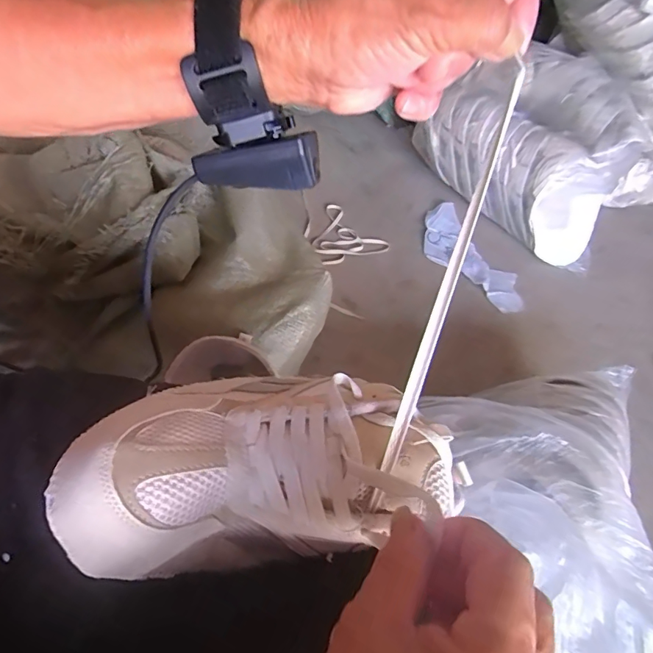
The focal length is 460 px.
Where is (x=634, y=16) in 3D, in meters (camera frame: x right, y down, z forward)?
(0.510, -0.513, 0.769)

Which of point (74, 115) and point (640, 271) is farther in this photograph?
point (640, 271)

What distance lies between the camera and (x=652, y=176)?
994 mm

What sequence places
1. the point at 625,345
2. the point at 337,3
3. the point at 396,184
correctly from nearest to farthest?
1. the point at 337,3
2. the point at 625,345
3. the point at 396,184

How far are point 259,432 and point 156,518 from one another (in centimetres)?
6.5

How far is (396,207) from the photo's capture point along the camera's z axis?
3.434ft

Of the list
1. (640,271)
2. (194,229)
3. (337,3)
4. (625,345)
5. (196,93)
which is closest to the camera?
(337,3)

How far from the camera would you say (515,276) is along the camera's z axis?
93.1cm

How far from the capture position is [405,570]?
0.582 ft

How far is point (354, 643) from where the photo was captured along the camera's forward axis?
15.3 centimetres

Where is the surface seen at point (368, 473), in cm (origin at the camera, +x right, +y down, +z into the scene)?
(2.0, 7.1, 22.5)

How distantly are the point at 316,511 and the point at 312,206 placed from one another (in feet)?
2.816

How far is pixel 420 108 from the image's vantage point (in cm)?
24.3

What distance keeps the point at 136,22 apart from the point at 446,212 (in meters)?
0.894

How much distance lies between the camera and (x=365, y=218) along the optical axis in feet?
3.307

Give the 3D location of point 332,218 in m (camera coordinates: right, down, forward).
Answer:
(0.012, -0.236, 1.011)

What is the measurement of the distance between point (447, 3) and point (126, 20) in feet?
0.466

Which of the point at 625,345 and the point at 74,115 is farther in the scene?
the point at 625,345

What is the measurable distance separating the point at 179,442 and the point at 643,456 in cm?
76.0

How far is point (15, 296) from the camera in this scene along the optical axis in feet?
1.931

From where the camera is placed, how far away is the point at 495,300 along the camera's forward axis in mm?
882

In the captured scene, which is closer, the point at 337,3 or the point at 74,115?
the point at 337,3

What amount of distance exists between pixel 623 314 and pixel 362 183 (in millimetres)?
602
